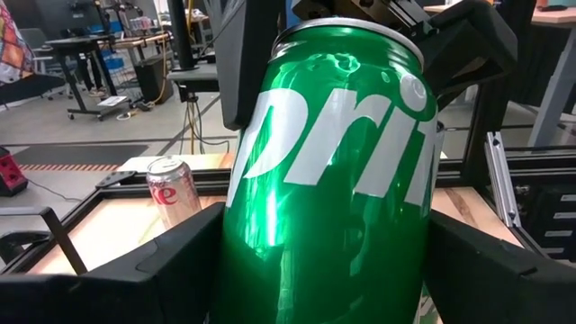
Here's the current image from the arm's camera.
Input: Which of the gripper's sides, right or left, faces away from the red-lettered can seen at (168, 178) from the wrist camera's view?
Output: right
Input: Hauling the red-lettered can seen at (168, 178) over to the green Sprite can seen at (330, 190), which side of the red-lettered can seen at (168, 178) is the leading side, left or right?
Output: right
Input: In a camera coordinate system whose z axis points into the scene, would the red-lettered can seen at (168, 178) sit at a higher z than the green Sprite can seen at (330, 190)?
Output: yes
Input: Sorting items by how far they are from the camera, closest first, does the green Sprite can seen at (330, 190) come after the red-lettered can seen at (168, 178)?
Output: no
